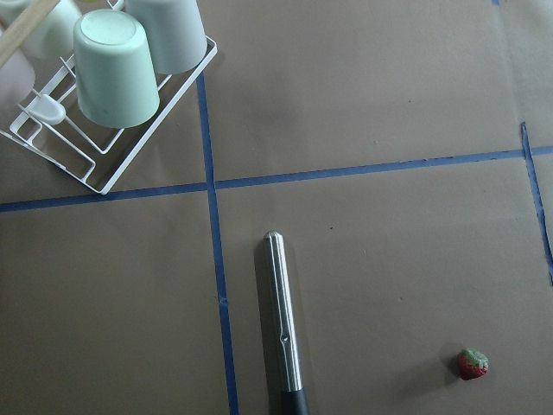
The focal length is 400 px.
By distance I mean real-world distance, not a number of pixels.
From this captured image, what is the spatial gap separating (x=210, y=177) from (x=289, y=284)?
0.155m

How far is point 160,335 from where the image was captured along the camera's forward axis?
1.458 ft

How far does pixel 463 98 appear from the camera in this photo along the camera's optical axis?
1.683ft

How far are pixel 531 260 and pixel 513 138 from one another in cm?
15.4

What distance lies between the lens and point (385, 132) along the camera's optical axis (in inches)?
19.63

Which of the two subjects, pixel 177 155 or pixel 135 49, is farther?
pixel 177 155

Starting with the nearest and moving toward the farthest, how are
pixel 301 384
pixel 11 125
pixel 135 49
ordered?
pixel 135 49 < pixel 301 384 < pixel 11 125

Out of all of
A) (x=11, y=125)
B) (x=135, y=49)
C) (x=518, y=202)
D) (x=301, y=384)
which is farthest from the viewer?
(x=518, y=202)

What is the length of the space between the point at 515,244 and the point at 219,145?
14.87 inches

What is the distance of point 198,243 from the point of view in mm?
462

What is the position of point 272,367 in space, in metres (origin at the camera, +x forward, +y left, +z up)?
(0.448, 0.005, -0.175)

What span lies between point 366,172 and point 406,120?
86 millimetres

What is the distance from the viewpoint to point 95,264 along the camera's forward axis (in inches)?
17.75

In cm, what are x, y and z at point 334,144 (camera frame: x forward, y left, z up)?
(49.2, -7.1, 8.0)

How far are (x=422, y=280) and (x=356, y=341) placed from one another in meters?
0.106

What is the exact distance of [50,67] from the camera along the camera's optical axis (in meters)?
0.478

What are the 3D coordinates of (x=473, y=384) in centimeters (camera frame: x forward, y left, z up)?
(46.0, -22.5, -20.0)

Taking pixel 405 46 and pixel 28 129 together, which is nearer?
pixel 28 129

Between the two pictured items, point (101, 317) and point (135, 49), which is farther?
point (101, 317)

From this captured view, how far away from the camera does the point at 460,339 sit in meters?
0.467

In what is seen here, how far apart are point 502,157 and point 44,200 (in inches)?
21.75

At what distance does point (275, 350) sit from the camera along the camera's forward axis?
0.450 m

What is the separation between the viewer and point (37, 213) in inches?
17.89
